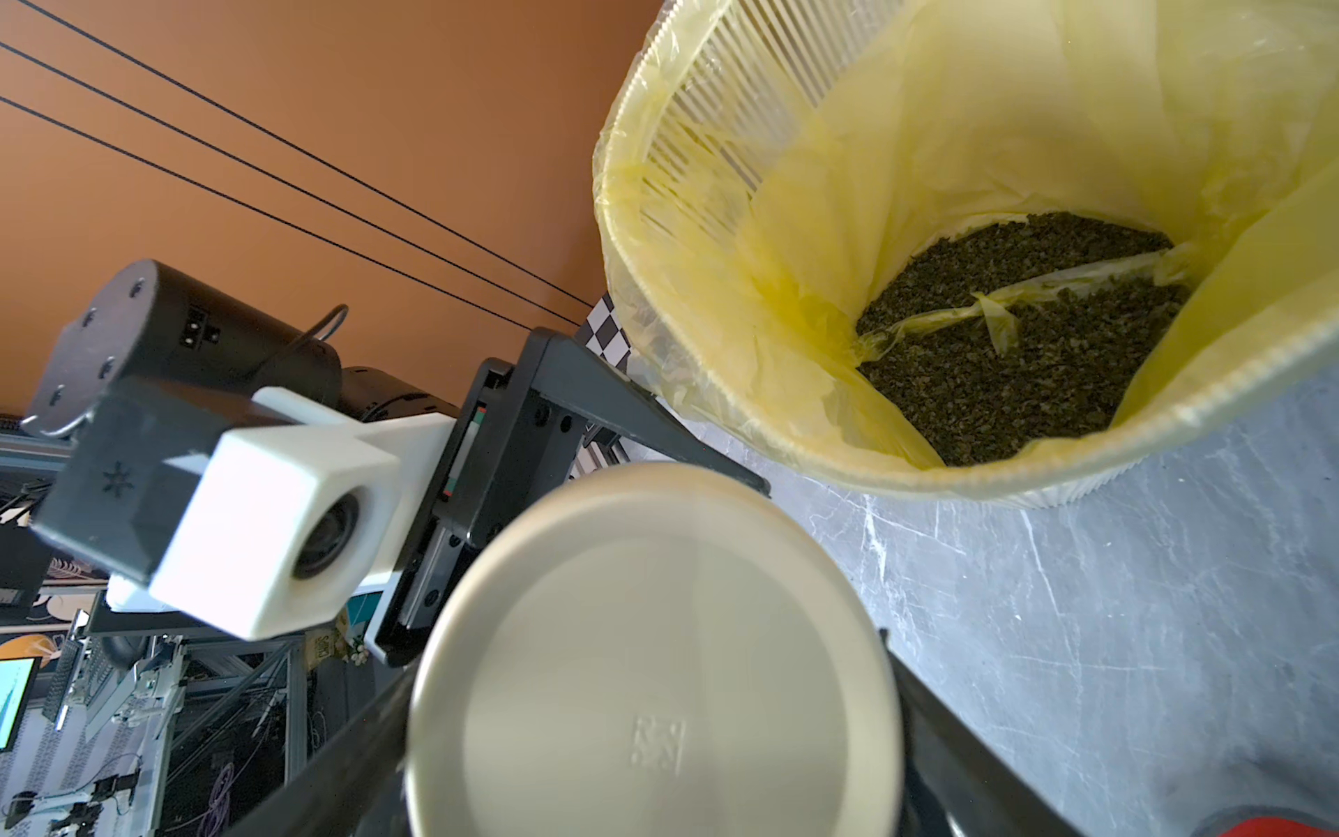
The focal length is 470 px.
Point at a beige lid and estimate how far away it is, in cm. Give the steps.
Pixel: (653, 684)
Endpoints: (426, 650), (883, 650)
Span in pixels = 883 - 426 = 457 px
True span ≈ 7.1 cm
Distance from the camera = focal length × true span / span in pixels = 470 × 7.1 / 457 = 7.3 cm
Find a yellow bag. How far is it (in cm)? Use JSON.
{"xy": [820, 134], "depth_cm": 28.7}
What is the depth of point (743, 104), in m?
0.257
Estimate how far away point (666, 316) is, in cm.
17.6
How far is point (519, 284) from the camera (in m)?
0.658
